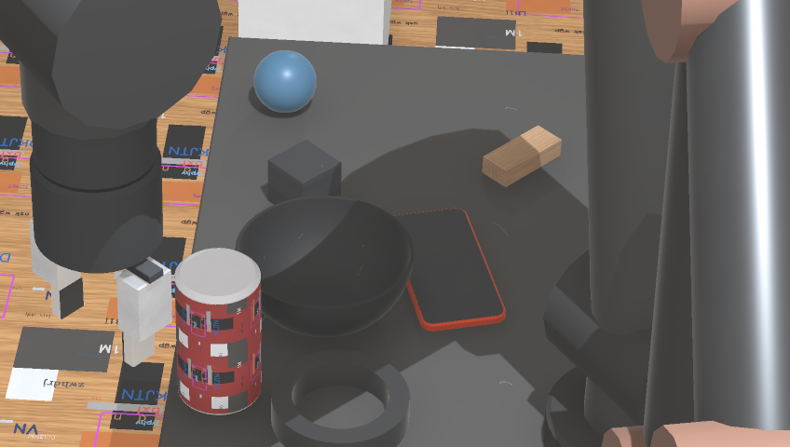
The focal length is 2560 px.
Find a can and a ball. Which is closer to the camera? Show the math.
Can: at (218, 331), depth: about 194.5 cm
Ball: at (284, 81), depth: about 228.3 cm
Depths: 194.5 < 228.3
Answer: can
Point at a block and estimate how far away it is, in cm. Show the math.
Pixel: (303, 173)
Opposite edges: (267, 175), (341, 165)
Size in pixels = sqrt((341 - 267)^2 + (175 - 165)^2) = 75 px
Physical size: about 6.4 cm
Depth = focal length * physical size / size in pixels = 2560 * 6.4 / 75 = 218.5 cm
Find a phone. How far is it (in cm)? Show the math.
Pixel: (450, 272)
Opposite edges: (410, 275), (485, 261)
Size in pixels = sqrt((485 - 410)^2 + (275 - 261)^2) = 76 px
Physical size: about 6.6 cm
Depth = focal length * physical size / size in pixels = 2560 * 6.6 / 76 = 222.3 cm
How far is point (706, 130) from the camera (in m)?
1.461
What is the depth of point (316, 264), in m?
2.136
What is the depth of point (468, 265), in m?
2.145
